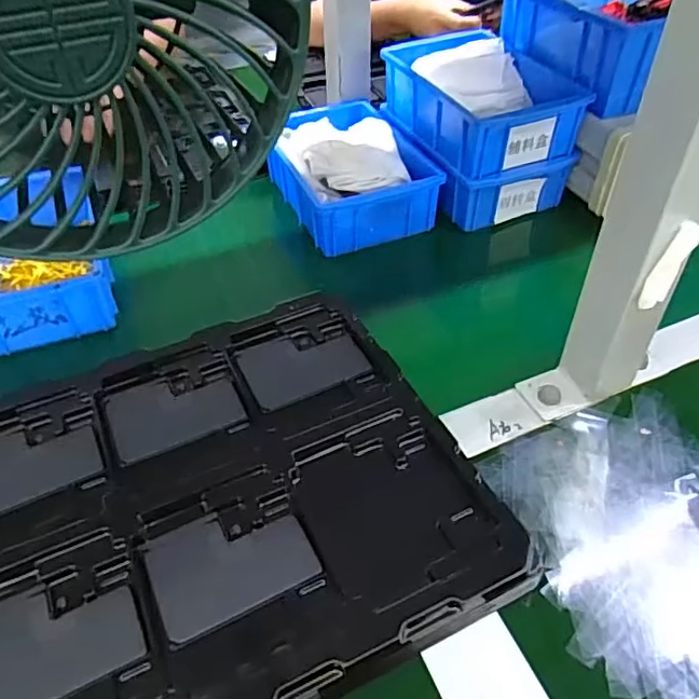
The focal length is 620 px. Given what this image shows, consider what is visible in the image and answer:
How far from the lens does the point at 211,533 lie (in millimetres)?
376

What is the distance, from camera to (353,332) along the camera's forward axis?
503 mm

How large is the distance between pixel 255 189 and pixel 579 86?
1.260 ft

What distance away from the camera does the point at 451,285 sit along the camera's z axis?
27.21 inches

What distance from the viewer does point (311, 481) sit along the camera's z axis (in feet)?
1.32

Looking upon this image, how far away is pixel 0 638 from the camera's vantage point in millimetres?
334

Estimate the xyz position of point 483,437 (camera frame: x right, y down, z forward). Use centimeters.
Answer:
(9.9, 6.5, 45.2)

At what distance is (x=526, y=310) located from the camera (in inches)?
29.48

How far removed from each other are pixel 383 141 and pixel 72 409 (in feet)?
1.43

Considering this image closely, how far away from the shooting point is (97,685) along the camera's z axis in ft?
1.04

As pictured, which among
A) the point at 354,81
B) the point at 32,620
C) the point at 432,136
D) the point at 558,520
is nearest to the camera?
the point at 32,620

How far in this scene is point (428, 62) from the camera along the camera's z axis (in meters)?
0.67

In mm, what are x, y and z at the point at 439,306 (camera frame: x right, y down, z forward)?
(103, -49, 705)

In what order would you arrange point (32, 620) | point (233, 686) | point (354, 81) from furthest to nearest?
point (354, 81)
point (32, 620)
point (233, 686)

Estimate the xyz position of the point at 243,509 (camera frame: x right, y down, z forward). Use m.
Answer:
(-0.067, 0.100, 0.387)

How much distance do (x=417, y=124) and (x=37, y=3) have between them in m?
0.58

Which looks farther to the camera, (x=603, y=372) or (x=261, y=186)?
(x=261, y=186)

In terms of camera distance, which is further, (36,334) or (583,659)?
(36,334)

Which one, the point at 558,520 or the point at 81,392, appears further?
the point at 81,392

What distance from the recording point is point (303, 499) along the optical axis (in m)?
0.39

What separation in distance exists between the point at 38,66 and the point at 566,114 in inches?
22.71

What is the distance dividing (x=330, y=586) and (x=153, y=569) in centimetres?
10.4

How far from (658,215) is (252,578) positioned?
31.5cm
